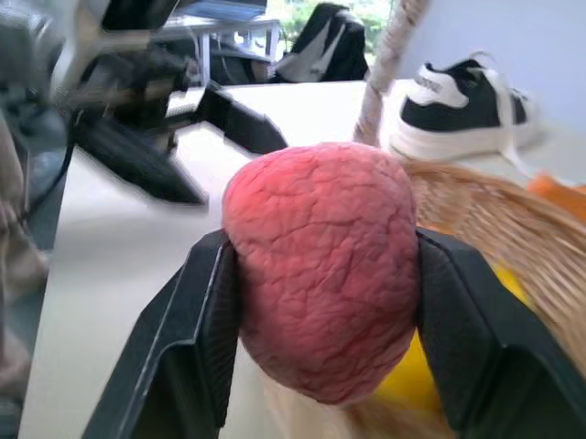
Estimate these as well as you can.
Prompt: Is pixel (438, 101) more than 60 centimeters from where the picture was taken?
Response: No

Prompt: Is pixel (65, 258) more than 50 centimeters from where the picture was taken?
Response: No

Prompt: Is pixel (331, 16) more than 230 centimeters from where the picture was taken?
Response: No

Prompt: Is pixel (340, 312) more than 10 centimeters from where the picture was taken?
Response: No

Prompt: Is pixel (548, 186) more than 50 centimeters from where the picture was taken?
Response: No

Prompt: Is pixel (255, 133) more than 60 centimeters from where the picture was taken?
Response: No

